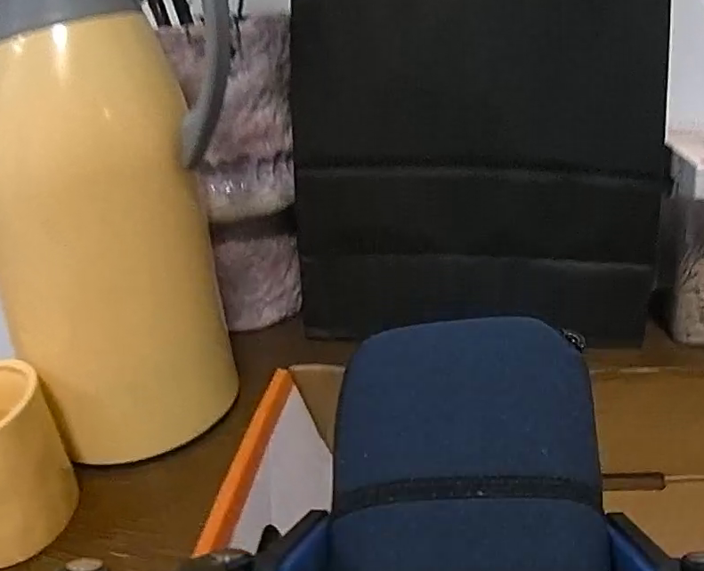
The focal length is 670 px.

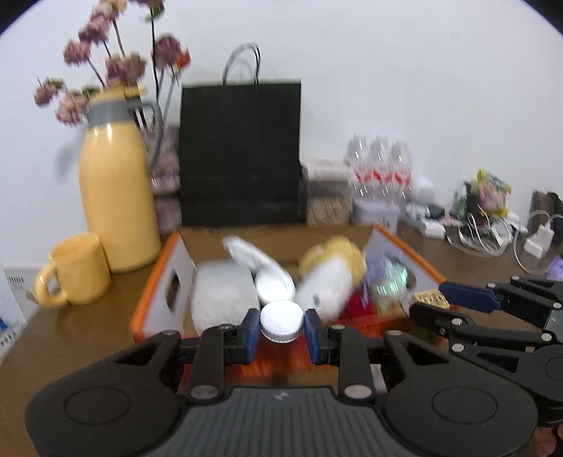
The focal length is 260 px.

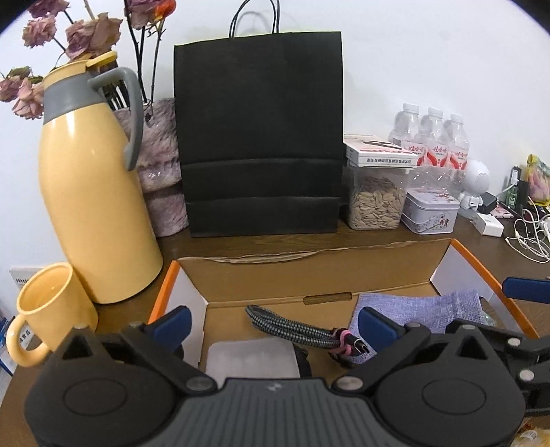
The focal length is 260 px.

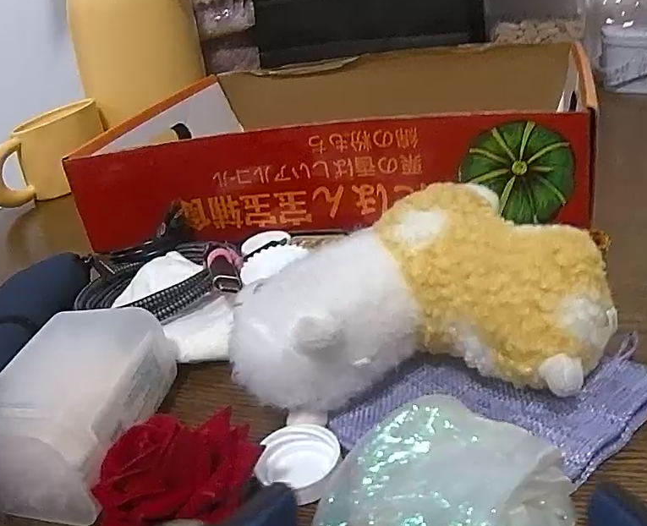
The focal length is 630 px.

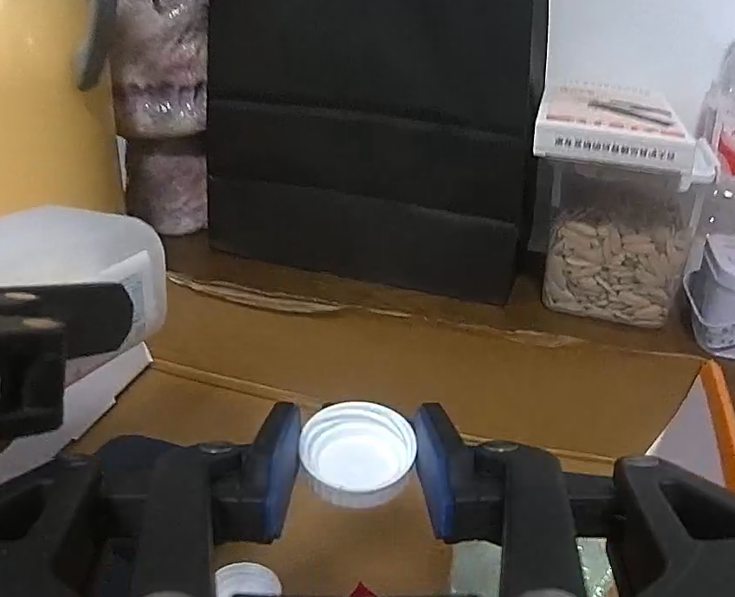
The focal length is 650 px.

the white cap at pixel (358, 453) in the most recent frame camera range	0.130 metres.
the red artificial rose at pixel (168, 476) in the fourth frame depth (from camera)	0.175 metres.
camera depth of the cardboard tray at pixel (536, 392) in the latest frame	0.311 metres.
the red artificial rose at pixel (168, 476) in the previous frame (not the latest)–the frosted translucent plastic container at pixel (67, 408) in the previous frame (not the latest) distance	0.053 metres.
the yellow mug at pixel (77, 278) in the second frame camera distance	0.296 metres.
